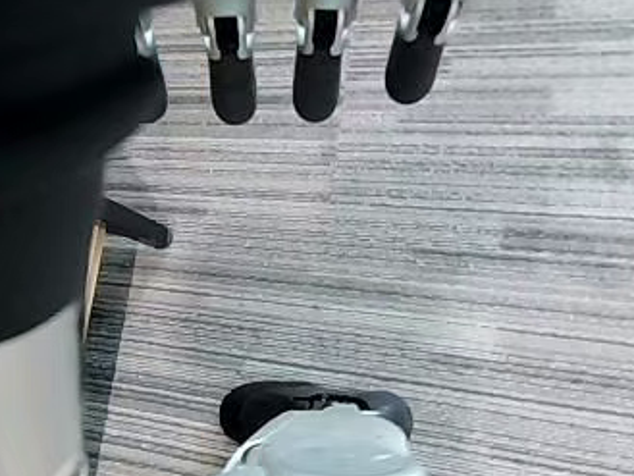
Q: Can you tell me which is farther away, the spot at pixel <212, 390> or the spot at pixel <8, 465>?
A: spot at pixel <212, 390>
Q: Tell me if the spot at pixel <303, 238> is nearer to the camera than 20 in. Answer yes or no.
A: no
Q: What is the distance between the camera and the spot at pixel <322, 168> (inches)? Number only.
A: 25.3
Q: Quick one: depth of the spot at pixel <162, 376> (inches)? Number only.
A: 24.3
